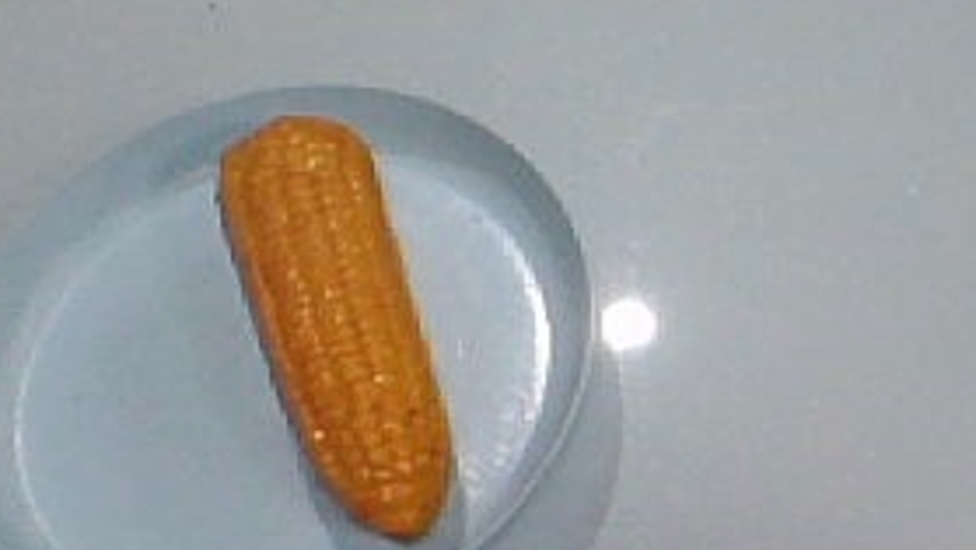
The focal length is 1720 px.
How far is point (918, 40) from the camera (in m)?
0.548
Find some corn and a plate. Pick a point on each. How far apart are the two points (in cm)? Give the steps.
Corn: at (341, 324), depth ≈ 45.8 cm
Plate: at (145, 436), depth ≈ 49.2 cm
Gap in the image plane ≈ 7.0 cm
Depth gap = 49.2 - 45.8 = 3.4 cm
Straight-line distance = √(gap in the image plane² + depth gap²) = √(7.0² + 3.4²) = 7.8 cm
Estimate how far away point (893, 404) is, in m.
0.483
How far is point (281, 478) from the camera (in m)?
0.484
